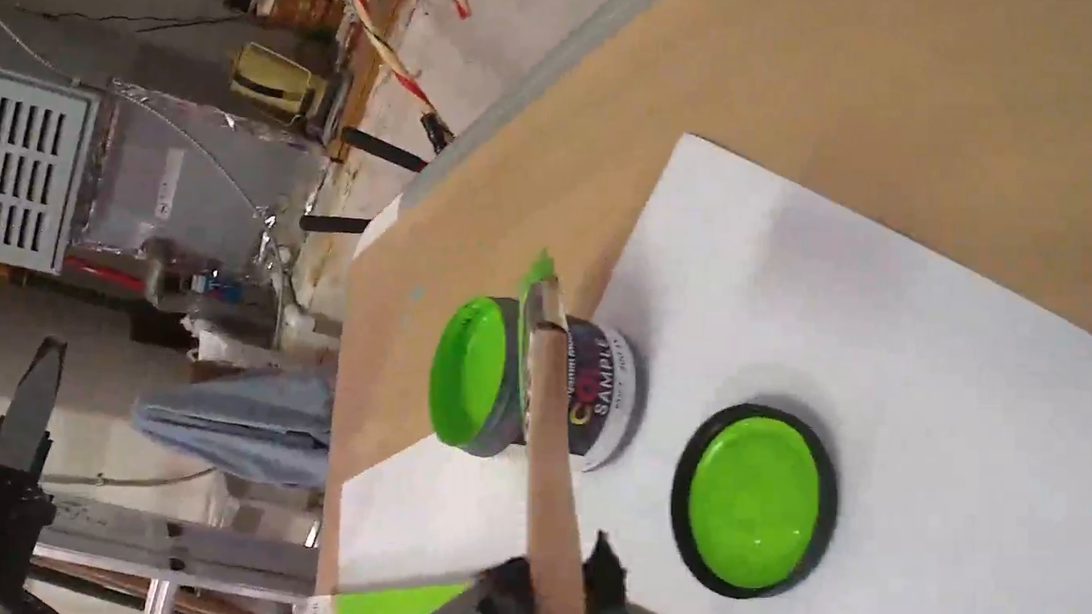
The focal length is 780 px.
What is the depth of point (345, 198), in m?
1.561
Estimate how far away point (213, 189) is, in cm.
162.3
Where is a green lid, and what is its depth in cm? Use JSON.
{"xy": [757, 484], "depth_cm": 29.2}
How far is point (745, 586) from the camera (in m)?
0.287
